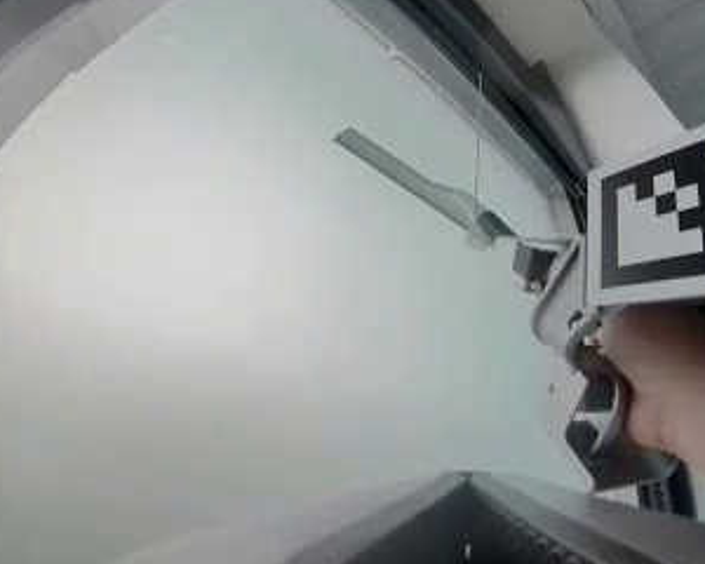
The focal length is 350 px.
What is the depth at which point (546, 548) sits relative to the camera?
5.7 cm

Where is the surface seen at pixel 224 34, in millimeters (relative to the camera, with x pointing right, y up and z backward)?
(-129, 222, -303)

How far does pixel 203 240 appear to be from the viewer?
22.1cm

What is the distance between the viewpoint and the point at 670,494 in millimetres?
306

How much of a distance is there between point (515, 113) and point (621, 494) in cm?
62.8

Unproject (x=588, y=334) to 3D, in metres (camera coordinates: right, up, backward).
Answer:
(0.093, -0.021, -0.119)

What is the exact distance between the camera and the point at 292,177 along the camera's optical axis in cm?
28.6

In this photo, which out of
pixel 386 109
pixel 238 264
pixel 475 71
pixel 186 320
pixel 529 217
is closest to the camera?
pixel 186 320

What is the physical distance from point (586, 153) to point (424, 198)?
662 mm

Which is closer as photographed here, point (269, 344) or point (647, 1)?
point (269, 344)

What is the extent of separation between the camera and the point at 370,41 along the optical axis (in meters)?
0.472

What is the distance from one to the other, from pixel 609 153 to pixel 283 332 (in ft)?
2.851

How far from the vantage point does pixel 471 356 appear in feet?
1.050

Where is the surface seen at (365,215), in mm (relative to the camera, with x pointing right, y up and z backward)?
(10, 59, -318)

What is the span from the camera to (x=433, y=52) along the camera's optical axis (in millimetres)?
490

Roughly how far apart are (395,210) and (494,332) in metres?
0.169

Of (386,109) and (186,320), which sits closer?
(186,320)

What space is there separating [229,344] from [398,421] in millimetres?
125

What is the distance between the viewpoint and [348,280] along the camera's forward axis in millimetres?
275

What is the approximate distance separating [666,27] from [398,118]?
1.594 meters

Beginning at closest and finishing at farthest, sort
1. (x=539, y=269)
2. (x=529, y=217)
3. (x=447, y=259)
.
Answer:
(x=539, y=269), (x=447, y=259), (x=529, y=217)

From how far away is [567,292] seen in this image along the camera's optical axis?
5.21 inches

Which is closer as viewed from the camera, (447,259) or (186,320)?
(186,320)
